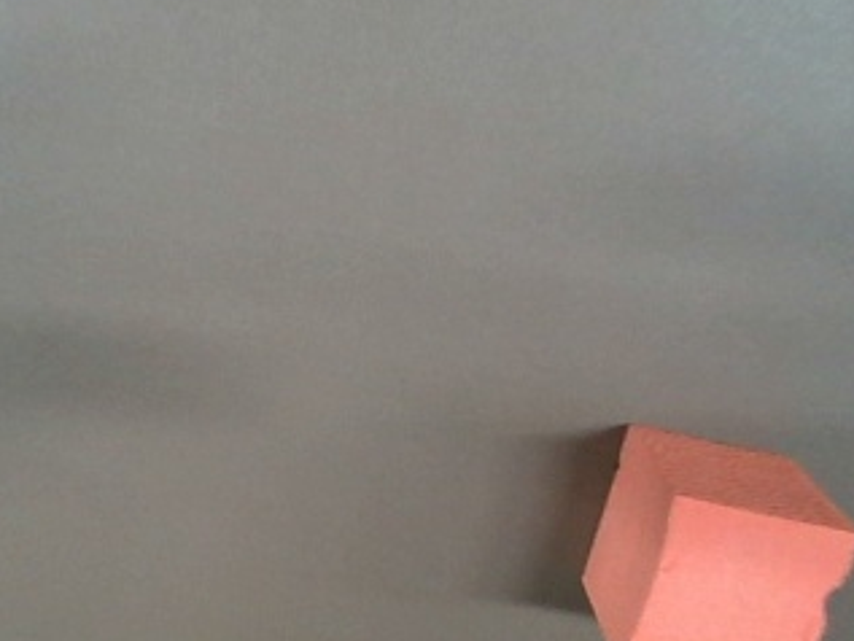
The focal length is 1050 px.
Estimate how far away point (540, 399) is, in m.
0.359
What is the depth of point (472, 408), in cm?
36.1
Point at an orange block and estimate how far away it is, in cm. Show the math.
Location: (720, 556)
Edges: (599, 531), (826, 600)
Size in the image = sqrt((826 - 599)**2 + (600 - 531)**2) = 237 px
True size ~ 7.4 cm
Distance from the camera = focal length * true size / size in the image = 1050 * 7.4 / 237 = 32.8 cm
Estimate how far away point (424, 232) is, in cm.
34.6
